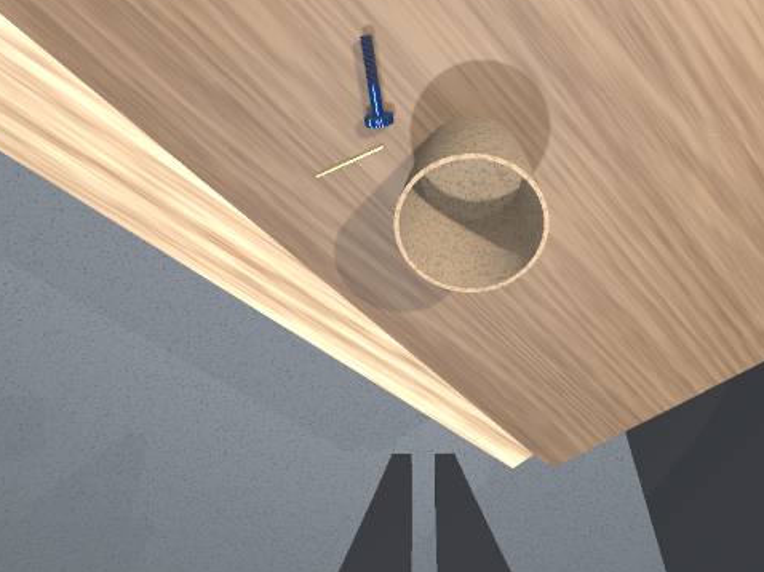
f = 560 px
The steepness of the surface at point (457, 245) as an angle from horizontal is 85 deg.
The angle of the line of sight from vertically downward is 34 deg.
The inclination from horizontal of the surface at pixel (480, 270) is 86 deg.
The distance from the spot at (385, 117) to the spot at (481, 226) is 10.0 cm.
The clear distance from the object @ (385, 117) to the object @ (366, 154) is 1.7 cm.
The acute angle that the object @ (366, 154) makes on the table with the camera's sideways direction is 28 deg.
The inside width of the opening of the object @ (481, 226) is 8.3 cm.
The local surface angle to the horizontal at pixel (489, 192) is 0 deg.
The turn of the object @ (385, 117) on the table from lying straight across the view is 81 deg.
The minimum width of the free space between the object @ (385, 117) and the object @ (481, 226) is 2.4 cm.
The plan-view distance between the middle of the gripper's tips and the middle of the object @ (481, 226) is 2.9 cm.
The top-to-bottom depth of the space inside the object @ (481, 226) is 8.1 cm.
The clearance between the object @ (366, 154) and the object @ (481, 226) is 2.4 cm.
